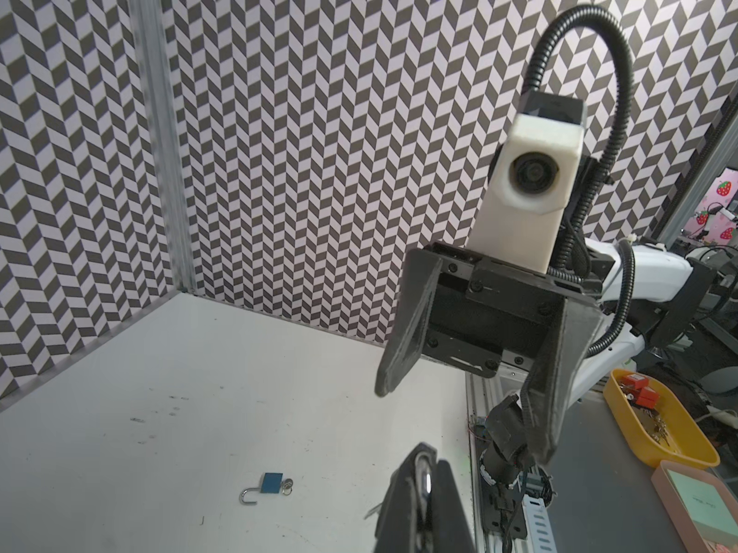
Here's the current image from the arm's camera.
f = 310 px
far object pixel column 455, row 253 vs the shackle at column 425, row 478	pixel column 455, row 253
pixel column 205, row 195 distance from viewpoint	76.1 cm
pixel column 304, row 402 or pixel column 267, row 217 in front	pixel column 304, row 402
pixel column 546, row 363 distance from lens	13.4 cm
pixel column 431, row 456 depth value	8.5 cm
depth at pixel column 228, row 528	40.3 cm
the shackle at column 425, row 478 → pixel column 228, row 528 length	45.6 cm
